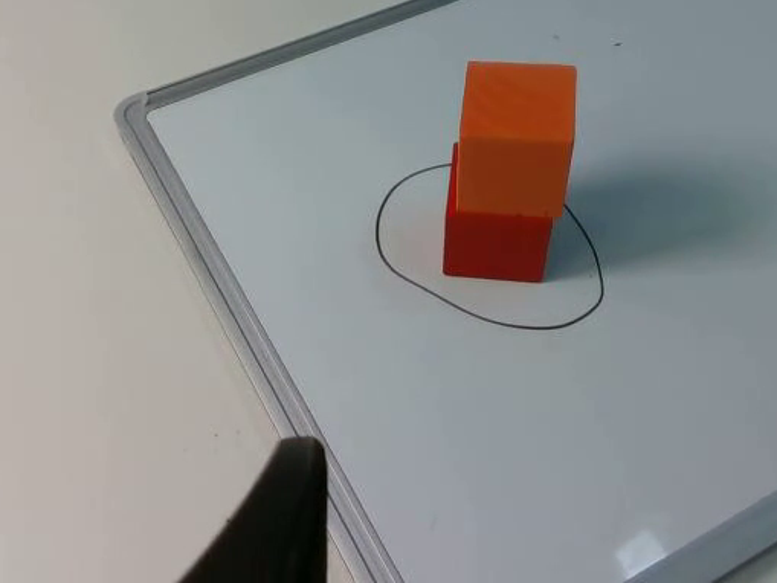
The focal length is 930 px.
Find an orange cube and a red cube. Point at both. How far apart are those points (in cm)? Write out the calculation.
Orange cube: pixel (521, 106), depth: about 41.2 cm
Red cube: pixel (486, 246), depth: about 45.7 cm
Gap across the image: about 6.3 cm
Depth gap = 45.7 - 41.2 = 4.5 cm
Distance = sqrt(gap across the image^2 + depth gap^2) = sqrt(6.3^2 + 4.5^2) = 7.7 cm
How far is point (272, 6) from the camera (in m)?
0.65
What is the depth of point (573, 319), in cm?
45.8
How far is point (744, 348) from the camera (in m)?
0.44
